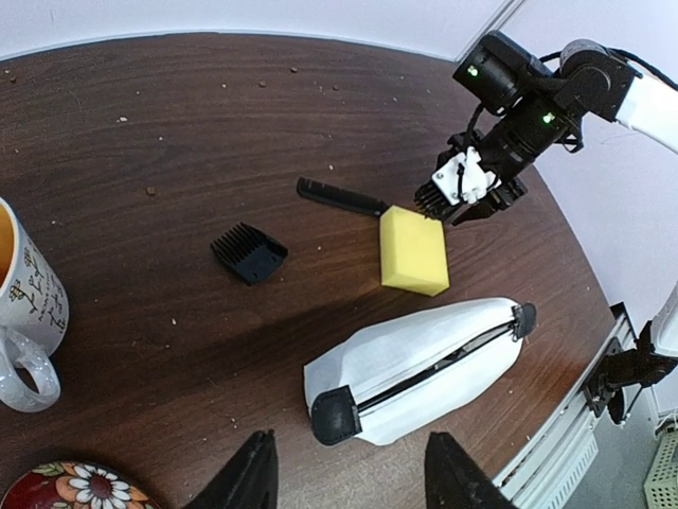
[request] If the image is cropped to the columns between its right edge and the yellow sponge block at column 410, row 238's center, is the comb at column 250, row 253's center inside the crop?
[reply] no
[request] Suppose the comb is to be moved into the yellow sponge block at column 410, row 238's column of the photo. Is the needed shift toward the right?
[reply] yes
